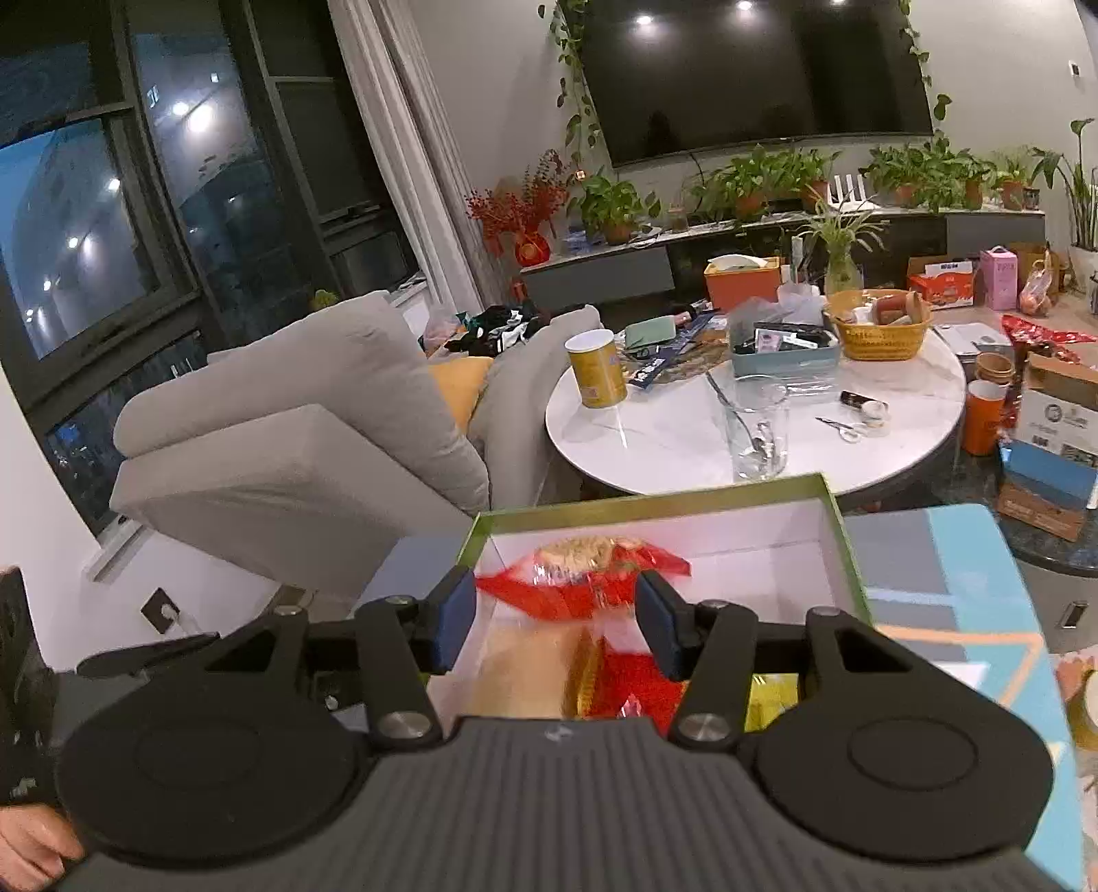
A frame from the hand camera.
(1) Is the yellow canister at pixel [592, 351] narrow enough for the fingers, given they open to 0.05 m? Return a boolean.
Solution: False
(2) Locate the yellow canister at pixel [592, 351] first; is the wicker basket at pixel [863, 342] on its left or right side in the image?
Solution: Right
